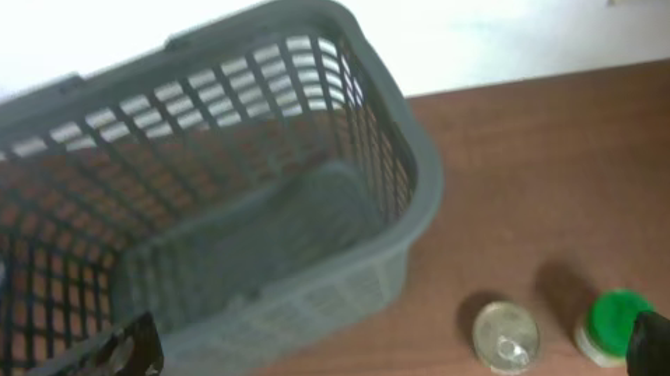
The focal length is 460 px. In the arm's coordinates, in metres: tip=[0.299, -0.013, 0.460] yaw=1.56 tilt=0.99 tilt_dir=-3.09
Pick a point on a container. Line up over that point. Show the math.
Container: at (604, 327)
Going straight down, the gripper lands: below the image
Offset right in the image ≈ 0.172 m
Offset up in the image ≈ 0.089 m
Image right, in the arm's axes = (cos(yaw), sin(yaw)) = (cos(1.56), sin(1.56)) = (0.011, 1.000)
Image up, in the arm's axes = (-sin(yaw), cos(yaw)) = (-1.000, 0.011)
Move = offset right × image right + offset up × image up = 0.172 × (0.011, 1.000) + 0.089 × (-1.000, 0.011) = (-0.087, 0.173) m
Goal = tip + move = (0.299, -0.013) + (-0.087, 0.173) = (0.212, 0.160) m
Distance to move = √((-0.087)² + 0.173²) = 0.194 m
Lined up to begin with (within 0.02 m)? 0.194 ≥ 0.02, so no
